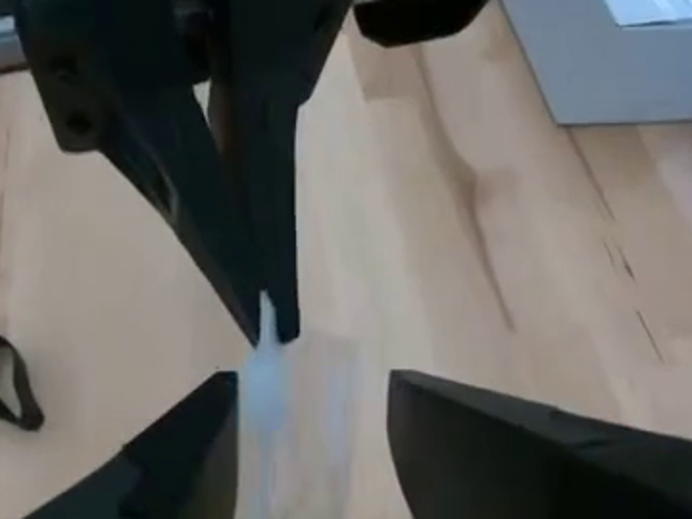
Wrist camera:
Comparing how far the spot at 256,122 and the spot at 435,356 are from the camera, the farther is the spot at 435,356.
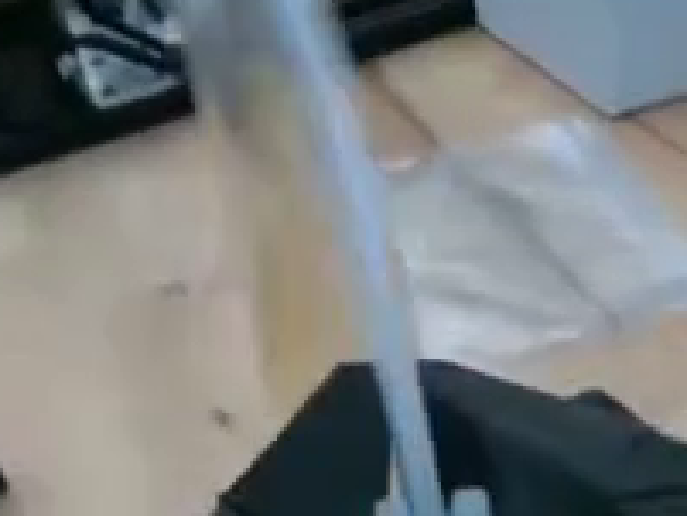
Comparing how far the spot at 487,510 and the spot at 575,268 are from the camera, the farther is the spot at 575,268.
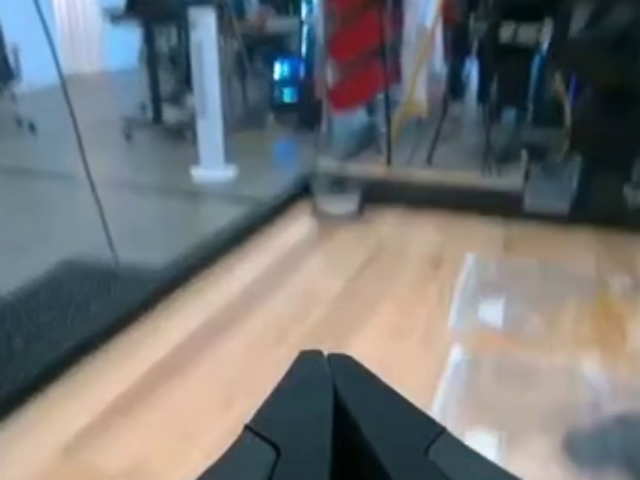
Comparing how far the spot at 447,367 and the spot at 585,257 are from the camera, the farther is the spot at 585,257.
